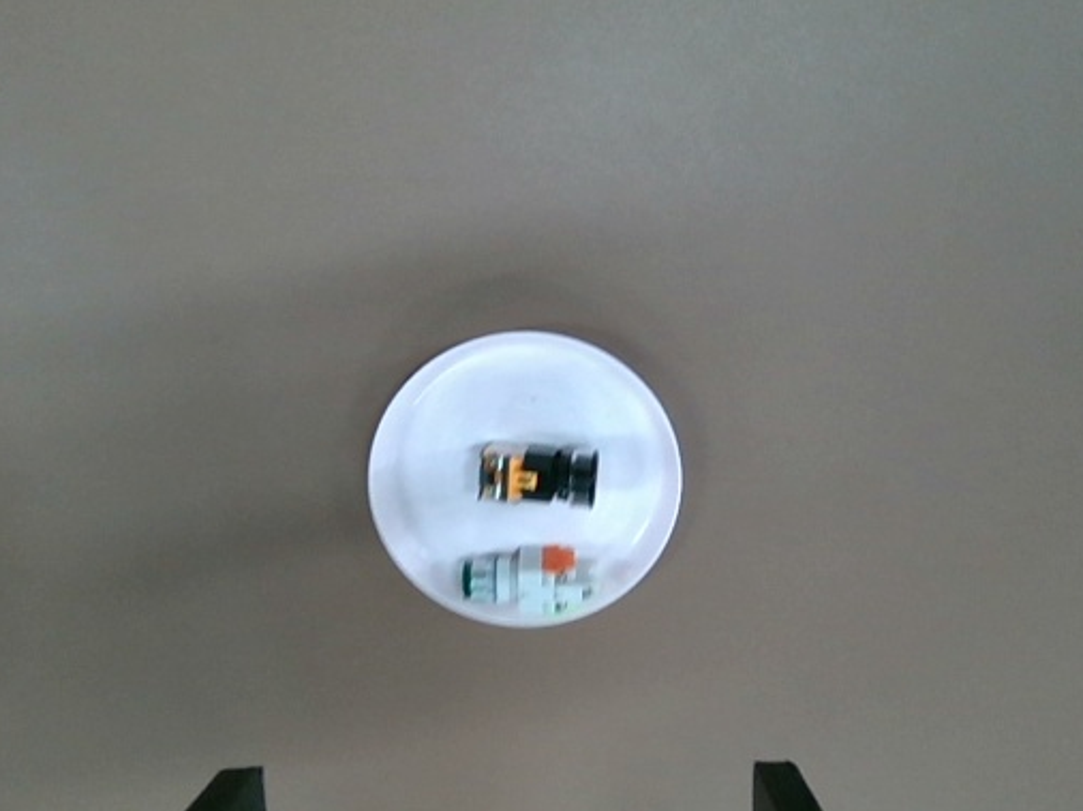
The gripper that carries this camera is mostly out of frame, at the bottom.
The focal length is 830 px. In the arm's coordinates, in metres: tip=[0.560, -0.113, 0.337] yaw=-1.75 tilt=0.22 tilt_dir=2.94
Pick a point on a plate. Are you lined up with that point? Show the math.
Plate: at (508, 388)
Going straight down, the gripper lands at: (540, 386)
Error right in the image: about -0.019 m
Error up in the image: about -0.001 m
Image right, in the arm's axes = (cos(yaw), sin(yaw)) = (cos(-1.75), sin(-1.75)) = (-0.178, -0.984)
Image up, in the arm's axes = (-sin(yaw), cos(yaw)) = (0.984, -0.178)
Move = error right * image right + error up * image up = -0.019 * (-0.178, -0.984) + (-0.001) * (0.984, -0.178) = (0.002, 0.019) m
New position = tip + move = (0.560, -0.113) + (0.002, 0.019) = (0.562, -0.094) m
Length of the move = sqrt(0.002^2 + 0.019^2) = 0.019 m
Lined up (within 0.02 m)? 0.019 < 0.02, so yes
